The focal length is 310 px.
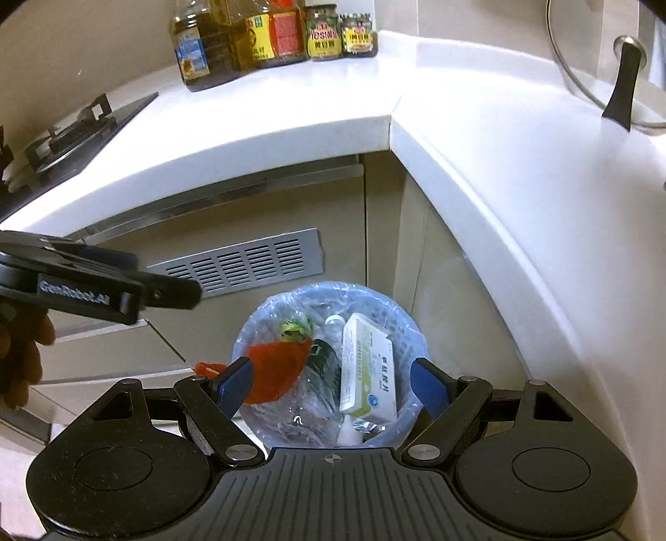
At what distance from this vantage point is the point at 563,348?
0.109 metres

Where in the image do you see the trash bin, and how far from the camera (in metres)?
(328,362), 0.363 metres

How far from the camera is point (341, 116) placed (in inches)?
10.22

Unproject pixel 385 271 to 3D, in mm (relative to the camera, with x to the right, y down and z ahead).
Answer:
(82, -23, 444)

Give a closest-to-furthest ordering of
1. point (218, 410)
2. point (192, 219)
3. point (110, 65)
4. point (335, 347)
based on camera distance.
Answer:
1. point (218, 410)
2. point (192, 219)
3. point (335, 347)
4. point (110, 65)

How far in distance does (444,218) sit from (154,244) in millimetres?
314

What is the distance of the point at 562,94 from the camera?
14.43 inches

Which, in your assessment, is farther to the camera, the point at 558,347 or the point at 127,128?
the point at 127,128

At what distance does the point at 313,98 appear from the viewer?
309 mm

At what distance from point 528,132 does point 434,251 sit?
162 mm

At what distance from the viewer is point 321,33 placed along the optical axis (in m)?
0.432

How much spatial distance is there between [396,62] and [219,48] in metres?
0.310

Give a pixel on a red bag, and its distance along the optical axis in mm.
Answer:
(276, 370), 351 mm

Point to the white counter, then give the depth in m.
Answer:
[291,108], 0.291 m

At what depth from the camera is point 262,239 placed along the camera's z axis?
358 mm

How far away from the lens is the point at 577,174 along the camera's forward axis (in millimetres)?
181

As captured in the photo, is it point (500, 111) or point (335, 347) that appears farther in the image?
point (335, 347)

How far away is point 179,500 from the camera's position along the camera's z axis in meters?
0.040

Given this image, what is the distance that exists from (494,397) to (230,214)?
311 millimetres

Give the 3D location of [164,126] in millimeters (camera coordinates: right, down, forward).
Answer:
(-223, -219, 337)
